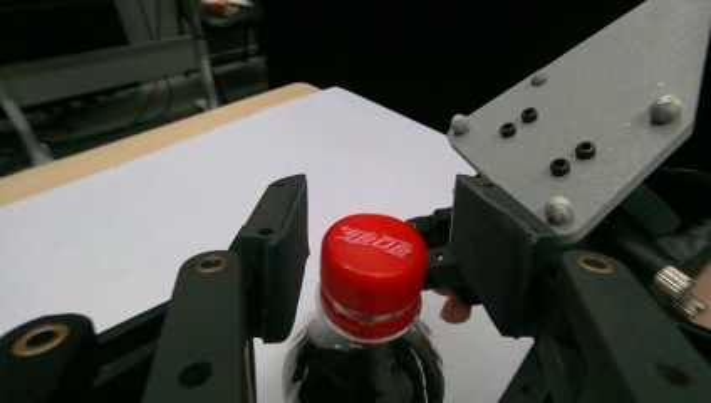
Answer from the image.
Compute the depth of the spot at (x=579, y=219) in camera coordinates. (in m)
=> 0.091 meters.
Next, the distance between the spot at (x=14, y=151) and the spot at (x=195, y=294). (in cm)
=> 203.4 centimeters.
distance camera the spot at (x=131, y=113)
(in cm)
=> 173.8 centimeters.
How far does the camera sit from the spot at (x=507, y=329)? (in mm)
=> 80 millimeters.
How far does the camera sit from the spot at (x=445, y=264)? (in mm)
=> 156 millimeters.
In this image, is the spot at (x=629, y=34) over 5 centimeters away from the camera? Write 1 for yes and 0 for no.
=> 1
